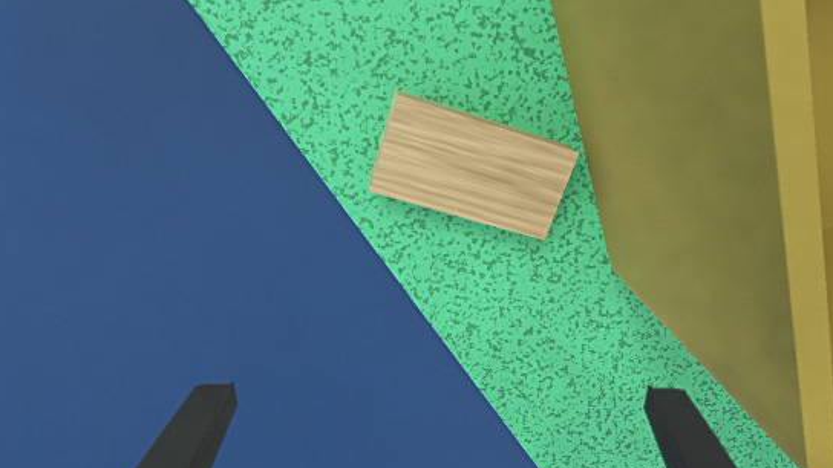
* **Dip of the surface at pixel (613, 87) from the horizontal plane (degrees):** 90
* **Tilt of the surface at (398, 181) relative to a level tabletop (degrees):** 0
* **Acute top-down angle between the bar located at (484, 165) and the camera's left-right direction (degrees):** 17
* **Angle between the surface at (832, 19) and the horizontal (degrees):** 0
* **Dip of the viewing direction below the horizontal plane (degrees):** 70
